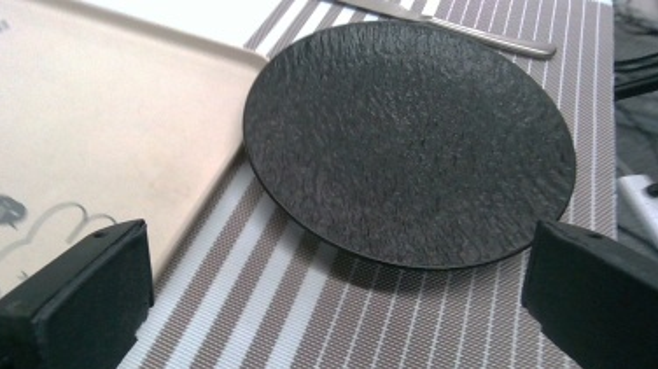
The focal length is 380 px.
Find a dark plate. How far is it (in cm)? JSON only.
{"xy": [408, 137], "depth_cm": 25.3}
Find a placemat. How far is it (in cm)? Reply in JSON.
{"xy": [291, 331], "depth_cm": 19.4}
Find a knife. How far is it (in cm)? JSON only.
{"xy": [531, 48], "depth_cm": 31.5}
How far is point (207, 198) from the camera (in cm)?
22.9
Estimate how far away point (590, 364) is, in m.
0.074
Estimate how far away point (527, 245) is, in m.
0.202
